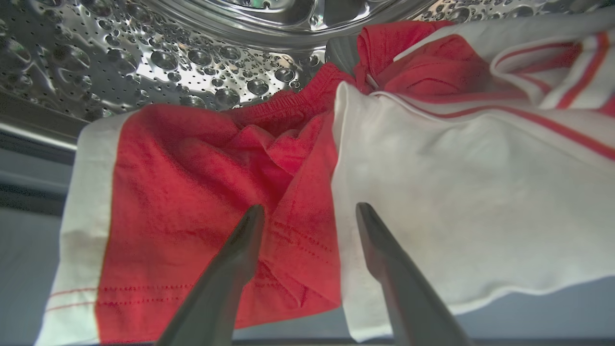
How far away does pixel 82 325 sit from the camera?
0.247 feet

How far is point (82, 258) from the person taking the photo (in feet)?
0.274

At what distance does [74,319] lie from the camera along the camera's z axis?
7.4 centimetres

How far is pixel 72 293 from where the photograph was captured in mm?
76

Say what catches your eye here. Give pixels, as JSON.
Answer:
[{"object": "drum", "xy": [192, 47]}, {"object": "clothes", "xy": [192, 191]}]
